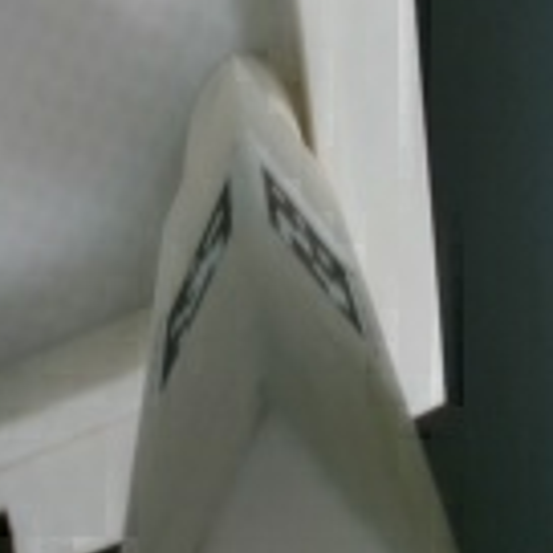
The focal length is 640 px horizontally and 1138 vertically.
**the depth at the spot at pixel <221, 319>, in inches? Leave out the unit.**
3.2

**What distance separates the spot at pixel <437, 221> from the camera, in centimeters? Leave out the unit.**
19.9

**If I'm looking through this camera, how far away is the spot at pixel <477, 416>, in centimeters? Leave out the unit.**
21.4

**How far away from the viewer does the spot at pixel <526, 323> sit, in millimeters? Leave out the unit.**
208

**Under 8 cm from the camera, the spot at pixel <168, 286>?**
nope

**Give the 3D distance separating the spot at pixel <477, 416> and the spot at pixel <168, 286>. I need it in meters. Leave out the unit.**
0.126

